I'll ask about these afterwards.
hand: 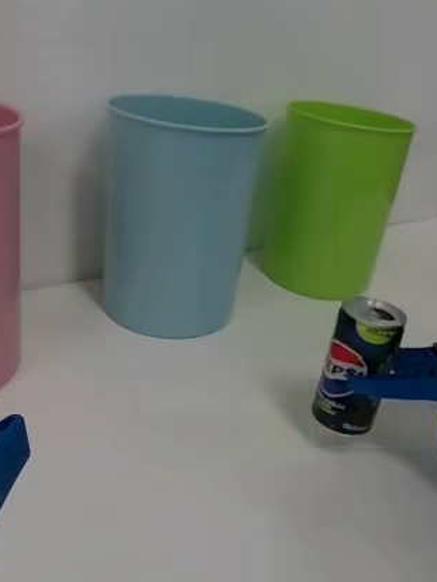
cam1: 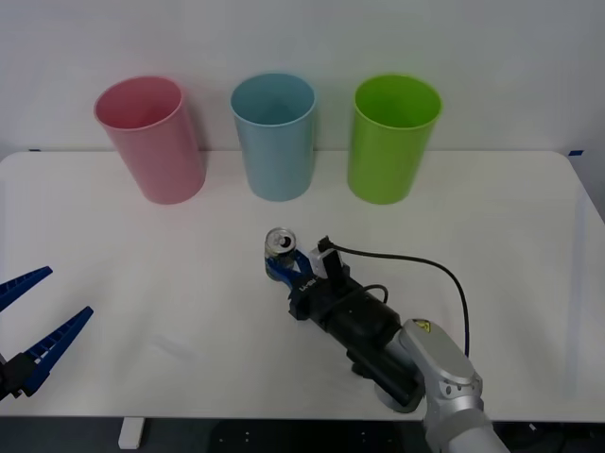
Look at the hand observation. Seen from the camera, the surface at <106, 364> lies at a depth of 49.7 centimetres.
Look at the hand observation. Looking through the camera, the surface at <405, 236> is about 90.6 centimetres away.
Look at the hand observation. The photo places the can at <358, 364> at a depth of 39.2 centimetres.
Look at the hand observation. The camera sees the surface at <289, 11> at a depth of 62.3 centimetres.
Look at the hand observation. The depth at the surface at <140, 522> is 35.7 centimetres.
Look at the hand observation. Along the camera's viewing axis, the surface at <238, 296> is 65.2 centimetres out.
